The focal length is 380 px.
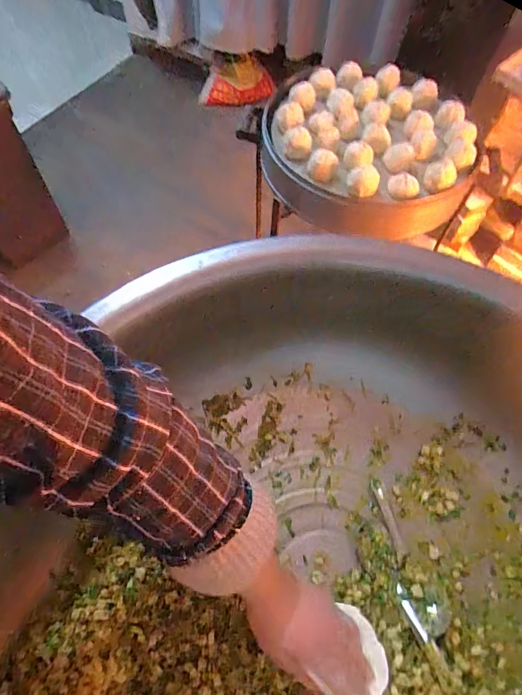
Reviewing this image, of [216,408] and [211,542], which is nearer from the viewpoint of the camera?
[211,542]

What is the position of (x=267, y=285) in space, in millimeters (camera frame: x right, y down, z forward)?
(8, -77, 473)

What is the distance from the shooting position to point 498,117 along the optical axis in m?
1.238

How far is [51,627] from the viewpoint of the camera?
0.375 meters

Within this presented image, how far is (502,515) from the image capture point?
49.0 cm

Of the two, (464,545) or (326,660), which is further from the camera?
(464,545)

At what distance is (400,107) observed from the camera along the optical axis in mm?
1050

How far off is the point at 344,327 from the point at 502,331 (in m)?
0.191

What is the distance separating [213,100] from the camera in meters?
2.171

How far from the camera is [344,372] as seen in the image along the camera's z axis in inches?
21.73

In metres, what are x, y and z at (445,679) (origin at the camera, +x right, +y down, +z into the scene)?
(0.187, 0.337, 0.388)

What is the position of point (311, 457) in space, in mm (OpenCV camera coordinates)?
(69, 150, 521)

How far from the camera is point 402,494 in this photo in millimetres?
501

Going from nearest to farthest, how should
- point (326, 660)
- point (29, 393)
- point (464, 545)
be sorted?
point (29, 393) → point (326, 660) → point (464, 545)

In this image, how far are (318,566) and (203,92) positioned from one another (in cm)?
245.9

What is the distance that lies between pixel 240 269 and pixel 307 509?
315 millimetres

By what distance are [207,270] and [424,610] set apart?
0.452 m

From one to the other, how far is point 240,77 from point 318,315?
1.976 metres

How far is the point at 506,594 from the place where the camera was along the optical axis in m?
0.453

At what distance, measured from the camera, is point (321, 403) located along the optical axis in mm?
549

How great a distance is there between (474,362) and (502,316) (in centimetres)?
7.1

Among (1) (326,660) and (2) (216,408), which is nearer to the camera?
(1) (326,660)

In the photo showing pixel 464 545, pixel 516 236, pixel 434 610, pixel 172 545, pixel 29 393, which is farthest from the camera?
pixel 516 236
